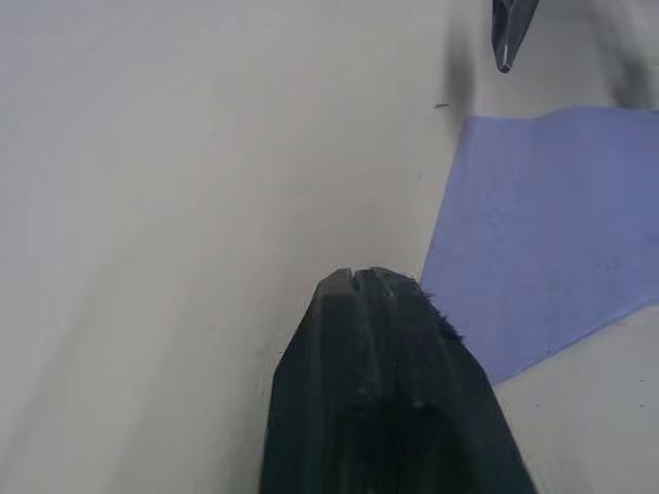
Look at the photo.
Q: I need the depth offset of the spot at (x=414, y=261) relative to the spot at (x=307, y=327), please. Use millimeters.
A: 59
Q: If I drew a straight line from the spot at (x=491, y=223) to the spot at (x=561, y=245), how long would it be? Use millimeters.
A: 21
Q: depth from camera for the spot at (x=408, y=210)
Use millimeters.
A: 142
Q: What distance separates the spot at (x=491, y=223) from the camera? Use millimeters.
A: 130
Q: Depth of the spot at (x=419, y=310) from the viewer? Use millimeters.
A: 70
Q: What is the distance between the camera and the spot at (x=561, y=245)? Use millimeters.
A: 121
